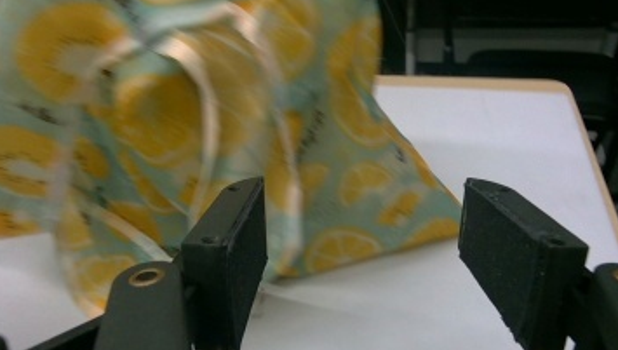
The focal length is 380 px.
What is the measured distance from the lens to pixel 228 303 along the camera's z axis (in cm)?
7.1

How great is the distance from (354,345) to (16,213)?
0.605ft

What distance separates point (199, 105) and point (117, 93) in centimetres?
3.2

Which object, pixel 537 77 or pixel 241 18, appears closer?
pixel 241 18

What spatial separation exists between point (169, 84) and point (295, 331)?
0.469 feet

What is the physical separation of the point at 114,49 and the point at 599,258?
285 millimetres

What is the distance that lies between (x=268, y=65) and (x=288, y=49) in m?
0.01

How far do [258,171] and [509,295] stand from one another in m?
0.12

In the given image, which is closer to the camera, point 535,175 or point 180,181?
point 180,181

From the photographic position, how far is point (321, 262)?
0.768ft

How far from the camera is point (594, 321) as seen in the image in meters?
0.06

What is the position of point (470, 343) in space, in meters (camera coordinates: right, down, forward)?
(0.083, 0.087, 0.188)

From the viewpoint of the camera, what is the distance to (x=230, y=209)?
8.4 cm

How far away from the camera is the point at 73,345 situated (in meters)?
0.06

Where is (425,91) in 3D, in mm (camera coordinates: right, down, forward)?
(143, -102, 458)

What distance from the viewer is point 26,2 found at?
0.498 feet

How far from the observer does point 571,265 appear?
6.7 centimetres

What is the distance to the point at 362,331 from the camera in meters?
0.20

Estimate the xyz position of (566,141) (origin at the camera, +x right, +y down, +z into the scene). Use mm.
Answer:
(233, -30, 329)

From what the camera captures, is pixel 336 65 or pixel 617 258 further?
pixel 617 258

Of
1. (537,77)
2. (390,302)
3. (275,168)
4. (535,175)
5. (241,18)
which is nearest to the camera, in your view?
(241,18)

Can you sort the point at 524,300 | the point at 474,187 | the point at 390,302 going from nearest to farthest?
the point at 524,300, the point at 474,187, the point at 390,302

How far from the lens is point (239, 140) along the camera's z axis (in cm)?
16.3
